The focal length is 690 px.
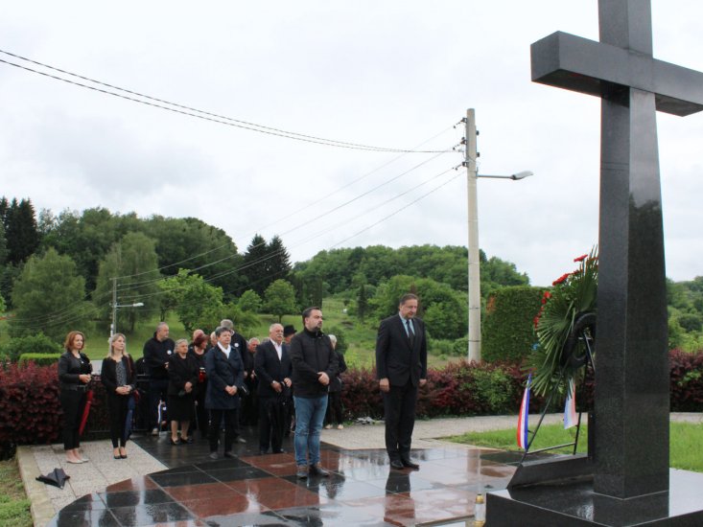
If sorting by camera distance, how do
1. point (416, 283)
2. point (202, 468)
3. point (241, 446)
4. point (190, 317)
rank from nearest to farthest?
point (202, 468), point (241, 446), point (416, 283), point (190, 317)

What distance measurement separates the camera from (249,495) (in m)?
7.06

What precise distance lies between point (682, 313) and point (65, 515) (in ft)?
92.9

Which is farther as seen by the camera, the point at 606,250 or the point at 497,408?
the point at 497,408

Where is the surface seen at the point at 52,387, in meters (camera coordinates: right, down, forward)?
(-4.54, 1.89, 10.52)

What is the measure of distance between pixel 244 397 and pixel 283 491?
17.9 feet

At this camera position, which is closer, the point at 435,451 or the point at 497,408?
the point at 435,451

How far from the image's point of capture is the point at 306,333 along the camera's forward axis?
8.06m

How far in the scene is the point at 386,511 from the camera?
20.8ft

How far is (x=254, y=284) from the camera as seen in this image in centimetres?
7610

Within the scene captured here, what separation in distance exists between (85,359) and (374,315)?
130 ft

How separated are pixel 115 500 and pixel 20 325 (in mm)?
67488

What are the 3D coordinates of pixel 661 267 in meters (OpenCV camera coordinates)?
(2.34, 0.03, 5.14)

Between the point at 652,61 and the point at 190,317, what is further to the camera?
the point at 190,317

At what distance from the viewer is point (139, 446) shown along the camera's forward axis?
10652mm

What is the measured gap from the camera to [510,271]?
4412cm

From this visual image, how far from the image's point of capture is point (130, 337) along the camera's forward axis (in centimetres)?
6894

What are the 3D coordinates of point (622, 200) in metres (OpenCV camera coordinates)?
(2.01, -0.46, 5.06)

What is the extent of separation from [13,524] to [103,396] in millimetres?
5185

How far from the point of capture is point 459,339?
136 feet

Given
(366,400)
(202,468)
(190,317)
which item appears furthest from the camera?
(190,317)

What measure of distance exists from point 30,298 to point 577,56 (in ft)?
234

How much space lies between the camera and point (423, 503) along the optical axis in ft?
21.7
